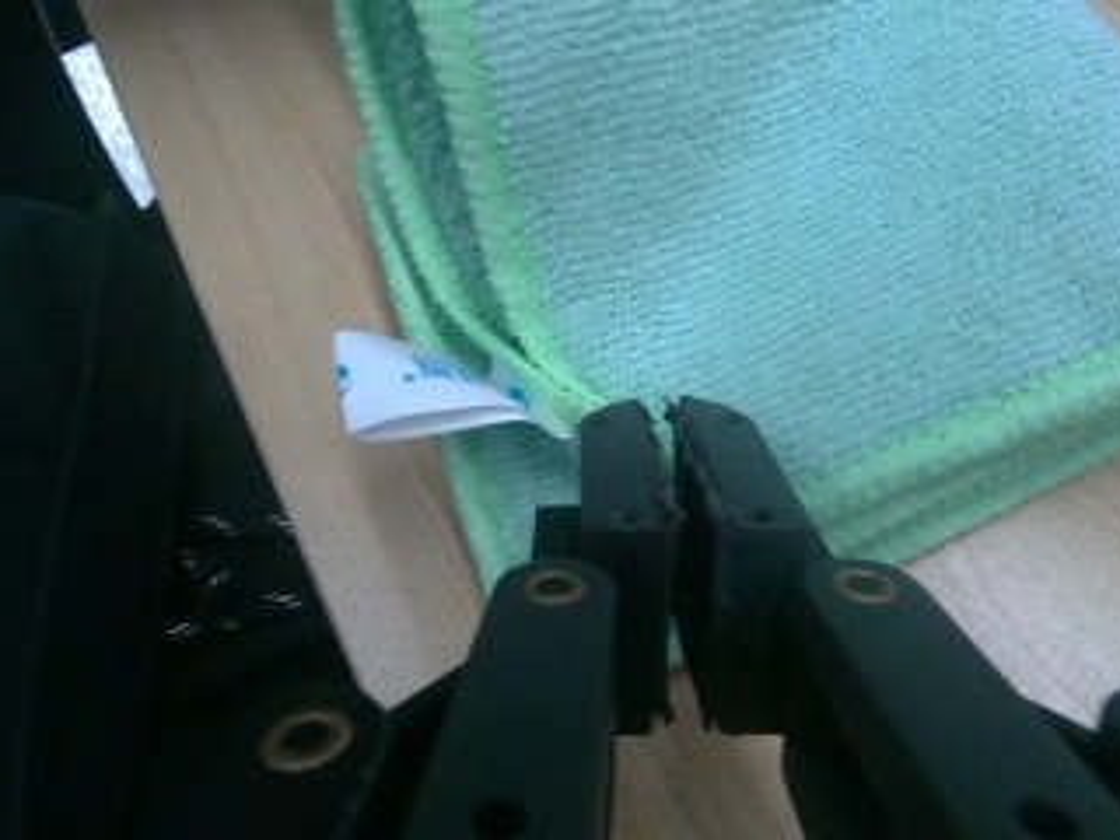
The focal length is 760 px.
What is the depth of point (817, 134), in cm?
13.5
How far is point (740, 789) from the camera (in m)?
0.106
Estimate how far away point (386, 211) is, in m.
0.155
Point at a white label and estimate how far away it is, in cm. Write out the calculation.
Location: (414, 386)
Edges: (337, 385), (523, 385)
Size in pixels = 523 - 337 = 186 px
Real size ≈ 2.5 cm
Depth = focal length * real size / size in pixels = 760 * 2.5 / 186 = 10.2 cm
